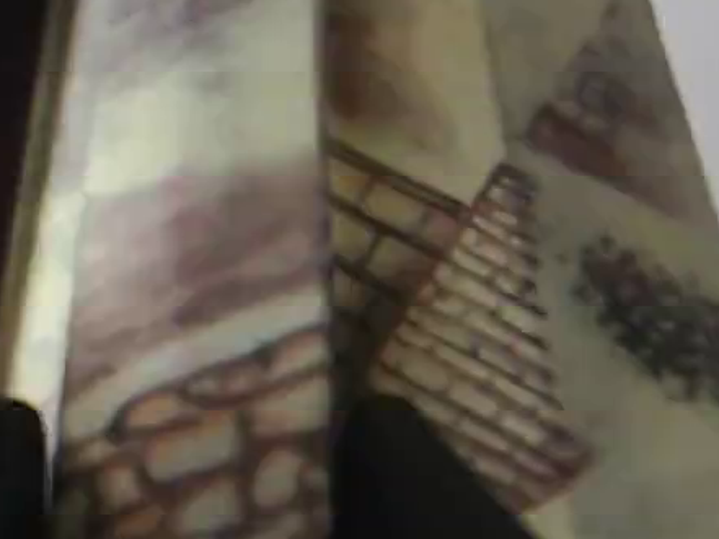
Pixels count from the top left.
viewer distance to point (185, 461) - 4.3 in
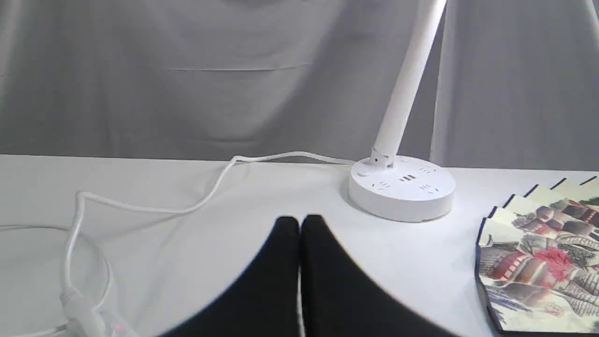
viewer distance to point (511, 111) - 54.7 in
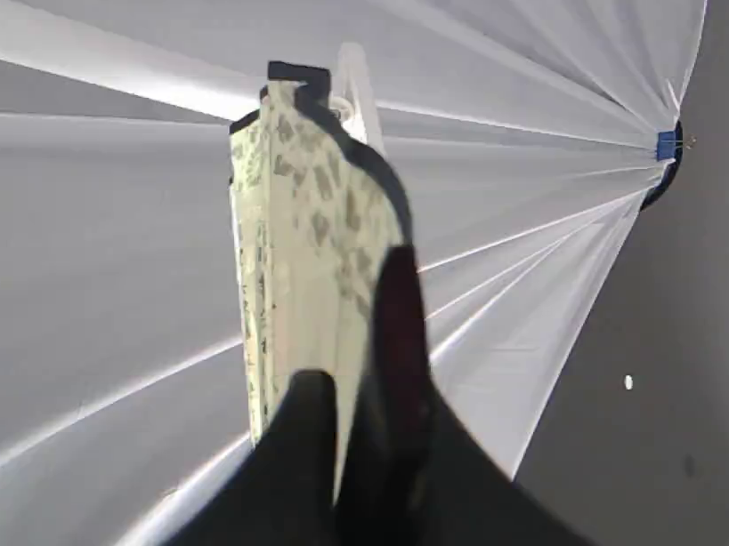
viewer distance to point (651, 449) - 156.4 in
